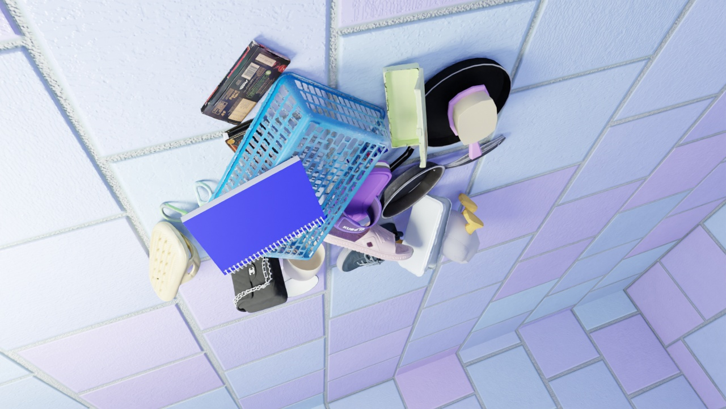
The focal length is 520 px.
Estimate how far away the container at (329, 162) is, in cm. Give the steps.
Opposite edges: (364, 100), (266, 256)
Actual size parallel to the image plane ≈ 34.3 cm
Size in the image = √((364 - 266)² + (256 - 100)²) = 184 px
Distance from the camera = focal length × actual size / size in the image = 520 × 34.3 / 184 = 96.9 cm
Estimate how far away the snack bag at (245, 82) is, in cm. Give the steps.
Opposite edges: (271, 49), (218, 119)
Actual size parallel to the image plane ≈ 13.9 cm
Size in the image = √((271 - 218)² + (119 - 49)²) = 88 px
Distance from the camera = focal length × actual size / size in the image = 520 × 13.9 / 88 = 82.1 cm
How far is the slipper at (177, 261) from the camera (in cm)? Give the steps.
Opposite edges: (169, 222), (169, 301)
Actual size parallel to the image plane ≈ 16.5 cm
Size in the image = 301 - 222 = 79 px
Distance from the camera = focal length × actual size / size in the image = 520 × 16.5 / 79 = 108.6 cm
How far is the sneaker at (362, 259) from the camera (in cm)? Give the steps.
Opposite edges: (342, 271), (401, 231)
Actual size parallel to the image plane ≈ 19.1 cm
Size in the image = √((401 - 342)² + (271 - 231)²) = 71 px
Distance from the camera = focal length × actual size / size in the image = 520 × 19.1 / 71 = 139.9 cm
